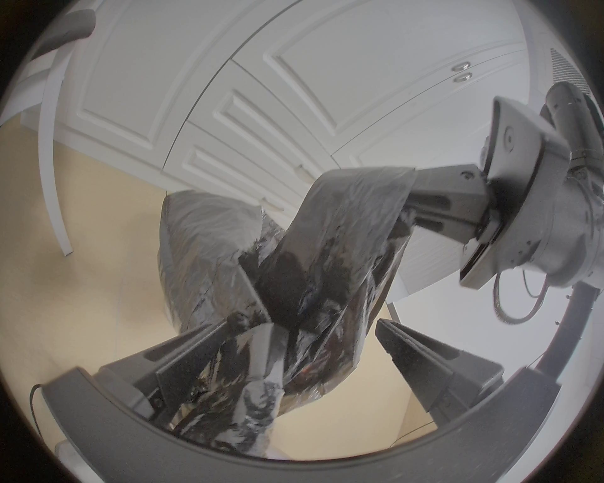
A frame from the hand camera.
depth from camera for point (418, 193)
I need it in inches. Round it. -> 3
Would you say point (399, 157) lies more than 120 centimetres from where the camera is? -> no
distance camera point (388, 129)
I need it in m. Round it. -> 0.44
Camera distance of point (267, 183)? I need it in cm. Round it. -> 54
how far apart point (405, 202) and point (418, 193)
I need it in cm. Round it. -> 1
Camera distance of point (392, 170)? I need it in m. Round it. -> 0.09
